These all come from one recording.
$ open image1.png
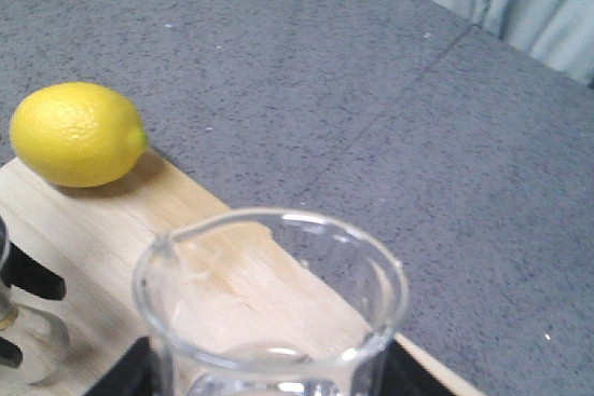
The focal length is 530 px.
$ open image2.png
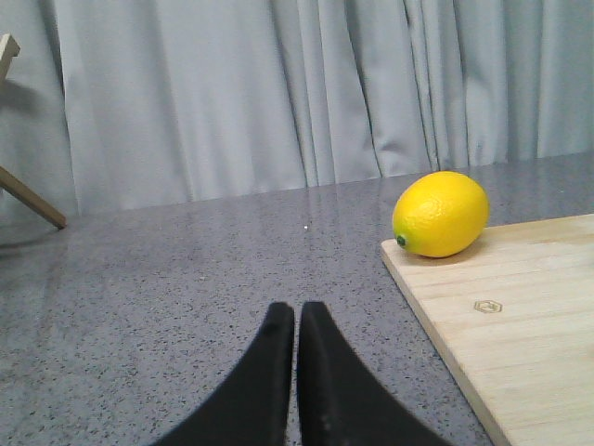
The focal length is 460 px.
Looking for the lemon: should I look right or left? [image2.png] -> Right
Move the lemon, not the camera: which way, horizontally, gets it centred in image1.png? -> Right
